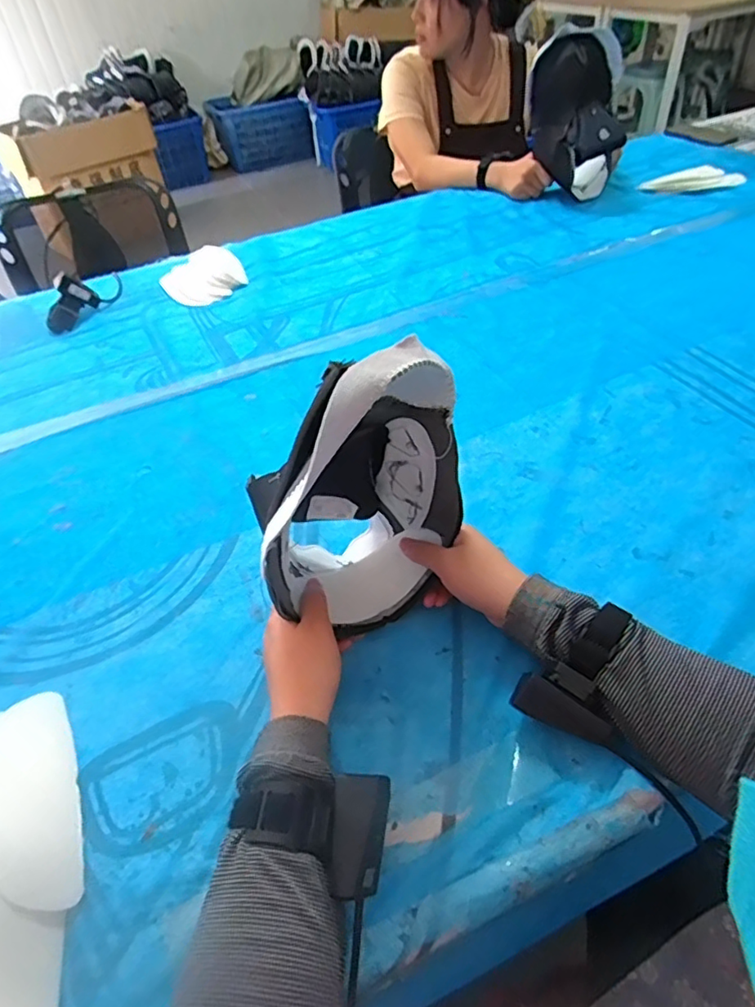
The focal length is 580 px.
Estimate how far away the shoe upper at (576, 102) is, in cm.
112.9
